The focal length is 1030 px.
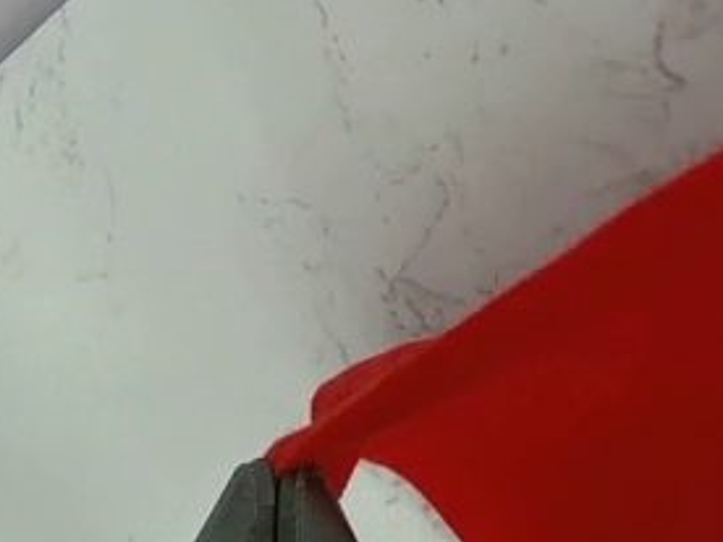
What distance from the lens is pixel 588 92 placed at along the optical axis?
224mm

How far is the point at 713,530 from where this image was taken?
20.0 centimetres

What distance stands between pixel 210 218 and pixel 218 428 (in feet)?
0.17

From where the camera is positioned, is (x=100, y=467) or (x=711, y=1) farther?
(x=100, y=467)

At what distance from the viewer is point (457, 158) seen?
9.19 inches

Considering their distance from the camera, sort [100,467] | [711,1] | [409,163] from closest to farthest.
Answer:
[711,1], [409,163], [100,467]

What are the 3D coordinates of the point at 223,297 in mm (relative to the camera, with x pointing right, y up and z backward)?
(-34, -7, -252)

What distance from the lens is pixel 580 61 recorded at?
225 millimetres

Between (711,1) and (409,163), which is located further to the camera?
(409,163)

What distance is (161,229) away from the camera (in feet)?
0.85

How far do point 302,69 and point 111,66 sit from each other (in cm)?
5.4

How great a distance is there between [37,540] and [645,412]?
6.50 inches

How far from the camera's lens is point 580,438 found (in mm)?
205

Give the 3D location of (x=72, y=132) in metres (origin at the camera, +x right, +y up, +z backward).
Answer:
(-0.076, 0.036, -0.268)

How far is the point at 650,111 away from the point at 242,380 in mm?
111

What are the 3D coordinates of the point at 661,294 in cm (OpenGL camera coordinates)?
(5.7, -0.5, -20.1)

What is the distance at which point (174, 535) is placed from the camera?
256mm

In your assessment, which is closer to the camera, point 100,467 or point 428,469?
point 428,469

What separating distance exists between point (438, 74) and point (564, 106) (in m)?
0.03

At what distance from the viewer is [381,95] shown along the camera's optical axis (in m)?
0.24

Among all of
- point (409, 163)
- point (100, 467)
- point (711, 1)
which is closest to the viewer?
point (711, 1)

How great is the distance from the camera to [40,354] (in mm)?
271

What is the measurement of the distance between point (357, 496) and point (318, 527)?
0.418 feet
